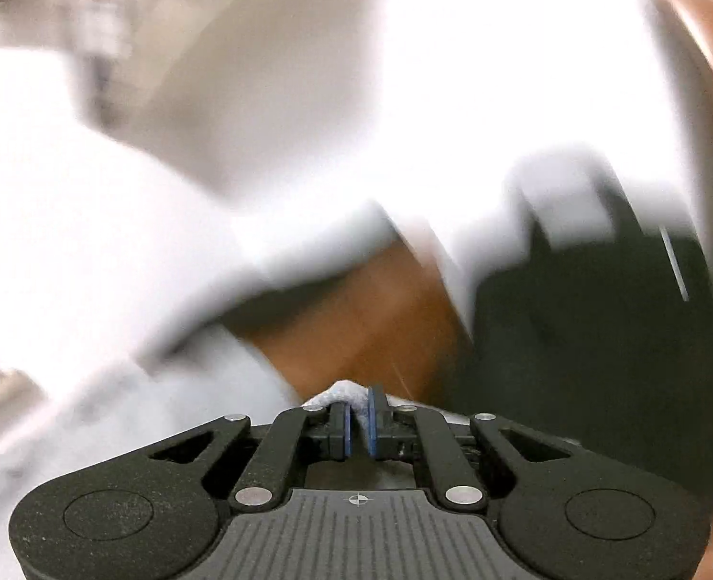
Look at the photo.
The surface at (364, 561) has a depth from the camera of 4.2 cm.
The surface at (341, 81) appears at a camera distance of 53.9 cm.
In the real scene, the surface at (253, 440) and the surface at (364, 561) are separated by 4.6 cm, point to point.
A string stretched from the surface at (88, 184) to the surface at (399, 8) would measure 65.6 cm.
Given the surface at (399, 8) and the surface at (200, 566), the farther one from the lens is the surface at (399, 8).
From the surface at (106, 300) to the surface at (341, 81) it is 56.0 cm.
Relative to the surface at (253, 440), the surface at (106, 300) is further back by 45.2 cm.
